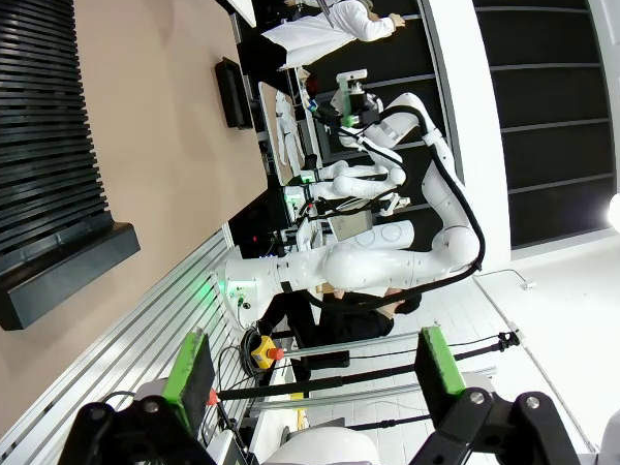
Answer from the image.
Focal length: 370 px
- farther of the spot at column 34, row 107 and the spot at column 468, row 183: the spot at column 468, row 183
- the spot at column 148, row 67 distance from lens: 0.51 m
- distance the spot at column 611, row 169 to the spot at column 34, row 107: 6.57 m
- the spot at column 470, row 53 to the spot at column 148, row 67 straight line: 4.76 m
